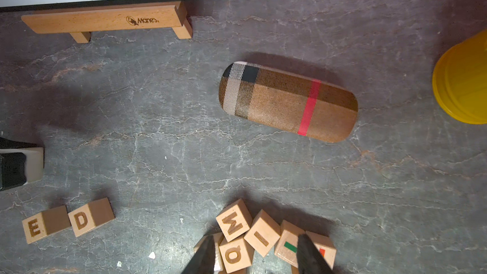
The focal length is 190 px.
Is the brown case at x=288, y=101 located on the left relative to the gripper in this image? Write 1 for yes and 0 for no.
0
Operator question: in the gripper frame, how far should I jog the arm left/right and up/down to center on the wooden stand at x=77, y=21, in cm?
left 21.0; up 10.5
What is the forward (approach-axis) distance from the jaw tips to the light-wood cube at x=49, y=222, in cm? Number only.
11.3
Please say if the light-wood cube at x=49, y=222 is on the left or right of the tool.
left
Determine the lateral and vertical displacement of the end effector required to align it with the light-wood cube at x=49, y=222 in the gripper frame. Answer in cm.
left 27.0; down 11.3
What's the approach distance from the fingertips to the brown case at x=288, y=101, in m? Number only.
0.144
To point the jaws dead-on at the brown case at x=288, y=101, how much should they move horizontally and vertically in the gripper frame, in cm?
right 3.6; up 3.0
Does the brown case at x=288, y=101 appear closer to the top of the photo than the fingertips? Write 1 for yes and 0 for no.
1
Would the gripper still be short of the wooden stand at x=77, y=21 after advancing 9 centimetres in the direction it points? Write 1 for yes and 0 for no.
1
